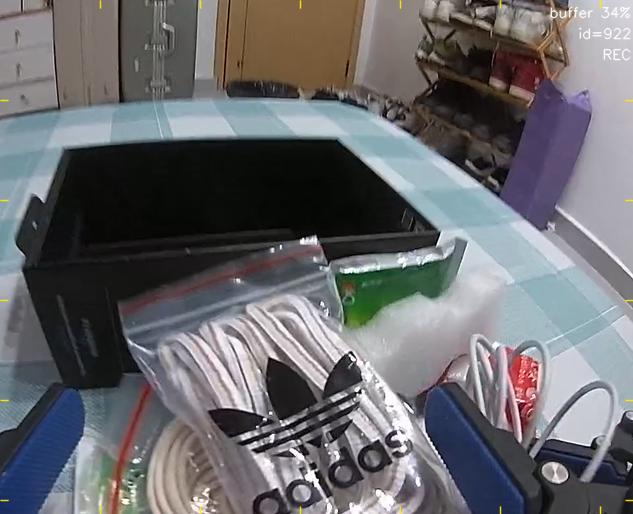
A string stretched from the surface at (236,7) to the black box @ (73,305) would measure 237.7 cm.
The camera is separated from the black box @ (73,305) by 12.9 cm.
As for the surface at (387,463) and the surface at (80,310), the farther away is the surface at (80,310).
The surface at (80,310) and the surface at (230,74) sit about 240.7 cm from each other.
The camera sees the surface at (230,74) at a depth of 222.6 cm.
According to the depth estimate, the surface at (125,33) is 144.5 cm from the camera.
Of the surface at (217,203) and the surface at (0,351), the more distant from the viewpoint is the surface at (217,203).
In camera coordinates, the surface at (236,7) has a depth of 198.7 cm.
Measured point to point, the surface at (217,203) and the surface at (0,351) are 16.2 cm apart.
